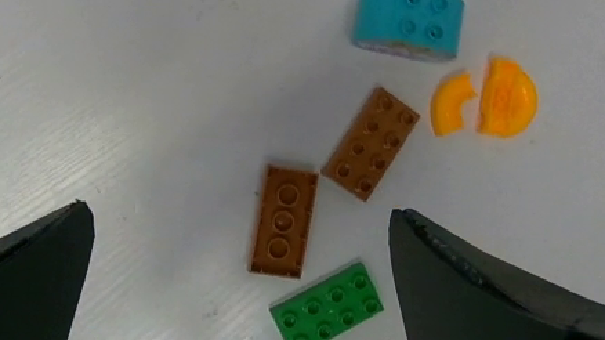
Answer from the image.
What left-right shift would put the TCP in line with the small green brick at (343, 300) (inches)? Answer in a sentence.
To be in line with the small green brick at (343, 300), the fingertips should slide 2.2 in right.
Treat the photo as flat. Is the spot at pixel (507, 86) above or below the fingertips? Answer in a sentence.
In the photo, the spot at pixel (507, 86) is above the fingertips.
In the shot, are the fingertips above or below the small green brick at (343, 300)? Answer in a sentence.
In the shot, the fingertips are above the small green brick at (343, 300).
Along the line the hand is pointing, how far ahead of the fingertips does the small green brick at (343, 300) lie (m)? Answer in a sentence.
Measured along the approach axis, the fingertips are short of the small green brick at (343, 300) by 0.058 m.
